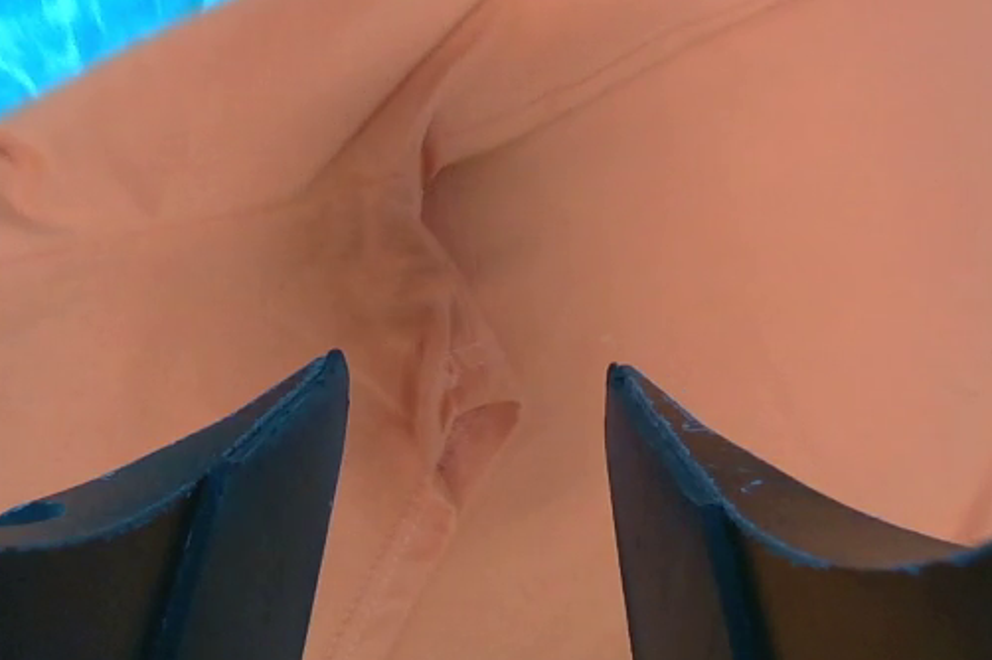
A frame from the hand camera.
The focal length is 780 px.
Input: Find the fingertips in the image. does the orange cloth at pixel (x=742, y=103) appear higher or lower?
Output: Higher.
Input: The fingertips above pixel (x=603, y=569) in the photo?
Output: Yes.
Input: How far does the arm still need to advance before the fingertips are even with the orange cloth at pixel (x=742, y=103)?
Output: About 141mm.
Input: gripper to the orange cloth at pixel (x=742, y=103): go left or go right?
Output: Right.
